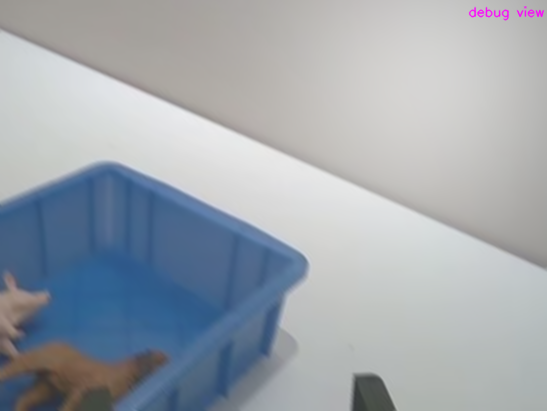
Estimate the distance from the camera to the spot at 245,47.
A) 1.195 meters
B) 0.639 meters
B
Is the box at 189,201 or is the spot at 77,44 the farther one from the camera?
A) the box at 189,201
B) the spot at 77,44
B
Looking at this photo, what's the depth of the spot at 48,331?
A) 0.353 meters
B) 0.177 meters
A
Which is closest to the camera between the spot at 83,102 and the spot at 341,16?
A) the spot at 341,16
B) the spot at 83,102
A
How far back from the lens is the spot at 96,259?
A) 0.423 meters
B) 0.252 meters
A
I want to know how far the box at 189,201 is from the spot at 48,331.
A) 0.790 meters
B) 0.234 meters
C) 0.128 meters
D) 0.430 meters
C
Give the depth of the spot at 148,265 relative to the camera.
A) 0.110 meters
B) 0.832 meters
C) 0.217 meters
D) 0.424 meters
D
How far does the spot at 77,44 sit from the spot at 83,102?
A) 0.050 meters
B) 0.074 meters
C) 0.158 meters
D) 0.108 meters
C
